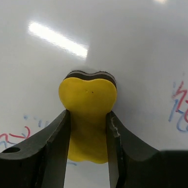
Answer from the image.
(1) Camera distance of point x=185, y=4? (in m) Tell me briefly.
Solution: In camera coordinates, point x=185, y=4 has a depth of 0.134 meters.
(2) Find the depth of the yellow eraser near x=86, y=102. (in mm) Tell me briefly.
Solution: The yellow eraser near x=86, y=102 sits 132 millimeters from the camera.
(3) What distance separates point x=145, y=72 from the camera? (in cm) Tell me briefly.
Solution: The distance between the lens and point x=145, y=72 is 15.4 centimeters.
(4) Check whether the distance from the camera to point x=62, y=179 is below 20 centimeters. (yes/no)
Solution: yes
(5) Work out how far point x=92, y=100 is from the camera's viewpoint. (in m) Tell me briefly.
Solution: The z-distance from the camera to point x=92, y=100 is 0.131 meters.
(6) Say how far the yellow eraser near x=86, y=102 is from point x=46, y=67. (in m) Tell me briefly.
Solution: The direct distance between the yellow eraser near x=86, y=102 and point x=46, y=67 works out to 0.050 meters.
